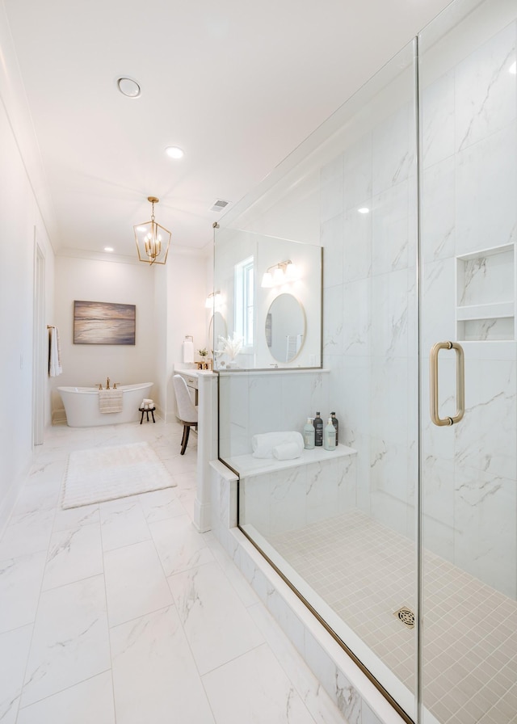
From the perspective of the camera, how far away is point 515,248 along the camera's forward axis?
1.09m

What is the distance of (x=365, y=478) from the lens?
67.6 inches

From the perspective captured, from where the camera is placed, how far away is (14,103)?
215 centimetres

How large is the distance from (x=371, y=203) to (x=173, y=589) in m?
2.20

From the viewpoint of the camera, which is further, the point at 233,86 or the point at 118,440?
the point at 118,440

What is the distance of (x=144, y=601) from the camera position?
1.56 metres

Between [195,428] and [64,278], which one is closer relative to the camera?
[195,428]

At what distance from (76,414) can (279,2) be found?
16.8ft

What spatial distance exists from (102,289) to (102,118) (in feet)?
12.8

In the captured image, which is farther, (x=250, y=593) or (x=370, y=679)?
(x=250, y=593)

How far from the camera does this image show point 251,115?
235 centimetres

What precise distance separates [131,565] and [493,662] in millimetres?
1650

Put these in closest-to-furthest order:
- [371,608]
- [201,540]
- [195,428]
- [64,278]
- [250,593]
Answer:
[371,608], [250,593], [201,540], [195,428], [64,278]

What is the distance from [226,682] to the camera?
1183mm

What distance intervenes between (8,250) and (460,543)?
3.01 meters

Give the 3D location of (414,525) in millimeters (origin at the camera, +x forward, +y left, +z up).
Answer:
(1330, -622, -655)

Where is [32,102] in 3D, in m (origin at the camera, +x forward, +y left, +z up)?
(2.24, 1.52, 1.75)

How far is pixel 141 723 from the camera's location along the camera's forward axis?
105 cm

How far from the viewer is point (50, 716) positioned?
1066mm

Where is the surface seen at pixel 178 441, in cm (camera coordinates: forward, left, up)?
(430, 103, -103)

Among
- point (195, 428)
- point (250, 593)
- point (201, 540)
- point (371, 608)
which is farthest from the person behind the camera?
point (195, 428)

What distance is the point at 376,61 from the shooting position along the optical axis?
1.91 m

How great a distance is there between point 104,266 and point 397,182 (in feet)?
18.3
